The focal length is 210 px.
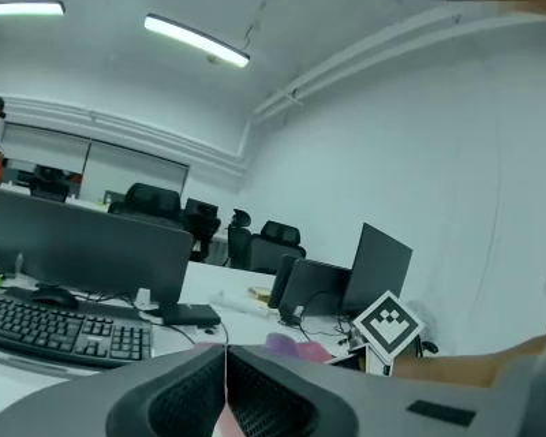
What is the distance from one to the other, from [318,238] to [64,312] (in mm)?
2098

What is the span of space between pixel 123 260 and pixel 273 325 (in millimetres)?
561

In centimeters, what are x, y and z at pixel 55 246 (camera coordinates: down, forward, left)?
(5.8, 35.7, 57.2)

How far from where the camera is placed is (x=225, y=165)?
3629 millimetres

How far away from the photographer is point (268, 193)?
3.149 meters

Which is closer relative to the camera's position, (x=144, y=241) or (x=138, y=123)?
(x=144, y=241)

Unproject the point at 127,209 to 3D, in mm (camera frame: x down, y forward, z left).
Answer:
(-77, 1059, 874)

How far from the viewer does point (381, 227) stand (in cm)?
164.9

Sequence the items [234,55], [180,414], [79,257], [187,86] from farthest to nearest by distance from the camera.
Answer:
[187,86], [234,55], [79,257], [180,414]

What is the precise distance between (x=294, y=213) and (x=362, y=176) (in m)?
0.926

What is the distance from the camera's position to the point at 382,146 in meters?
1.806

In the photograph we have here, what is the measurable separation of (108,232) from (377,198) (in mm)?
1872

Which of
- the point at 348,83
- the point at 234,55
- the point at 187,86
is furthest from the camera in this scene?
the point at 187,86

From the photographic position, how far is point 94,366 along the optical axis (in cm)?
20.9

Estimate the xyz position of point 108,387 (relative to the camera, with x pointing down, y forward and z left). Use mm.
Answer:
(59, 43, 55)

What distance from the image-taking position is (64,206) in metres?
0.369

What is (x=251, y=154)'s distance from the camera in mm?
3749

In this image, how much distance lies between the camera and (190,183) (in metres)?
3.456

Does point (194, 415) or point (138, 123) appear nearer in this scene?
point (194, 415)

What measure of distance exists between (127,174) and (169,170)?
2.452 ft

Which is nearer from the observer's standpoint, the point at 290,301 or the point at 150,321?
the point at 150,321

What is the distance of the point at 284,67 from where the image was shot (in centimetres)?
269.6

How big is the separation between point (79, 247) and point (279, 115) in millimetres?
3667
